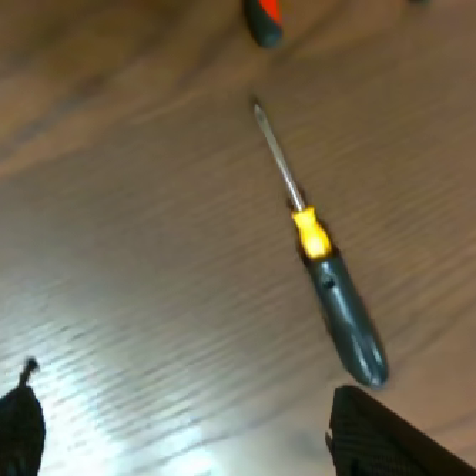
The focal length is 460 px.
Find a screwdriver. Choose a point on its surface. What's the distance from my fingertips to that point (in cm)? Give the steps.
Where the fingertips would meet: at (182, 424), depth ≈ 9.5 cm
Screwdriver: at (331, 291), depth ≈ 21.2 cm
Ahead = object depth - fingertip depth = 21.2 - 9.5 = 11.7 cm
Right of the fingertips ≈ 6.8 cm
Down from the fingertips ≈ -1.8 cm
Straight-line distance = sqrt(ahead^2 + right^2 + down^2) = sqrt(11.7^2 + 6.8^2 + (-1.8)^2) = 13.7 cm
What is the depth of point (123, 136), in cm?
19.7
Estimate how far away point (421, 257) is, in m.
0.234
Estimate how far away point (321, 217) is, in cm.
22.0
